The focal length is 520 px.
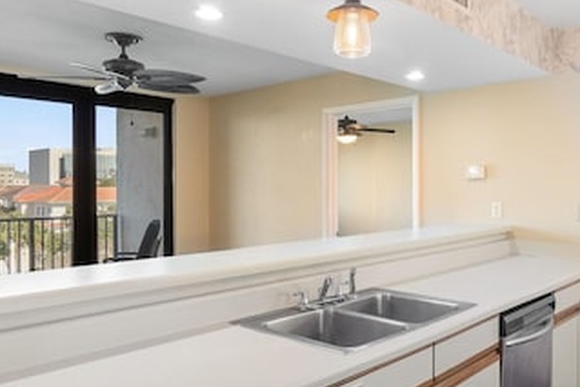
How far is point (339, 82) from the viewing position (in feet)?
15.5

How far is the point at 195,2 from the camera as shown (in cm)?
209

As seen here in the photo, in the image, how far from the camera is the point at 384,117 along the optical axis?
18.4ft

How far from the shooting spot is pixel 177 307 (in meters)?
1.73

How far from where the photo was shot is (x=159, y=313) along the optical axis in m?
1.69

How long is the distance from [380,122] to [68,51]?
3.74m

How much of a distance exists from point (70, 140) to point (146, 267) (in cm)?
400

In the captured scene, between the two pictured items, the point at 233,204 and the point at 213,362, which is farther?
the point at 233,204

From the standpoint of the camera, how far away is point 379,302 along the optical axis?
7.50 feet

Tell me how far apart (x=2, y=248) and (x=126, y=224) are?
4.19 feet

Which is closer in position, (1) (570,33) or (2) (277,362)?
(2) (277,362)

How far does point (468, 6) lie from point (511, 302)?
140cm

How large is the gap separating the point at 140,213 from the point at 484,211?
3.96 m

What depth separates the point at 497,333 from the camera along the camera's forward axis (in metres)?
2.08

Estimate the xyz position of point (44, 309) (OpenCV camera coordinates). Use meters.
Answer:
(-0.64, 0.31, 1.47)

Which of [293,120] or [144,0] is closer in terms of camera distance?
[144,0]

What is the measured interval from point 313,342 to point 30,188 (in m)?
4.32

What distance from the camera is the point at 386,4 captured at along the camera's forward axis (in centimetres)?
204

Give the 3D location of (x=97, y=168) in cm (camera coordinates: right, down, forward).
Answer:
(-194, -27, 554)

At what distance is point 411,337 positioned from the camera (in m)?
1.67

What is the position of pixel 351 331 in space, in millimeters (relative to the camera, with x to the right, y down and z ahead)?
(257, 551, 2067)

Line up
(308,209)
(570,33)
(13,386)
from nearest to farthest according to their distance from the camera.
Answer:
(13,386)
(570,33)
(308,209)

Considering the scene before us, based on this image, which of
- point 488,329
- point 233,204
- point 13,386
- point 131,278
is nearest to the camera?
point 13,386
